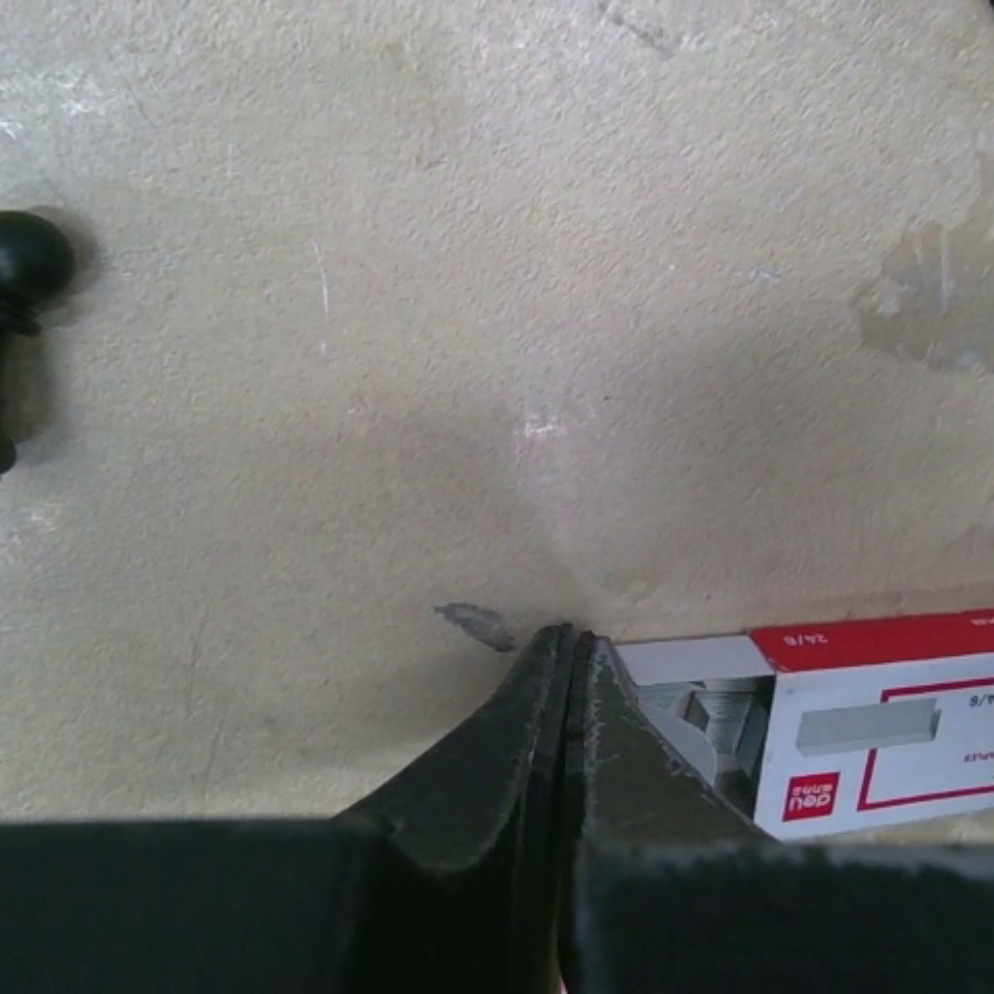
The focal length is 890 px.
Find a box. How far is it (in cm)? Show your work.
Location: (891, 719)
Endpoints: (856, 622), (873, 824)
Size in pixels = √((873 - 856)² + (824 - 622)²) = 203 px
Real size ≈ 3.9 cm
Depth = focal length · real size / size in pixels = 890 · 3.9 / 203 = 17.1 cm
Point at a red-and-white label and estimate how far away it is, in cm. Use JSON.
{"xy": [928, 636], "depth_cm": 16.1}
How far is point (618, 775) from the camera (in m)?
0.086
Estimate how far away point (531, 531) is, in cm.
14.1
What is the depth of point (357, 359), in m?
0.124
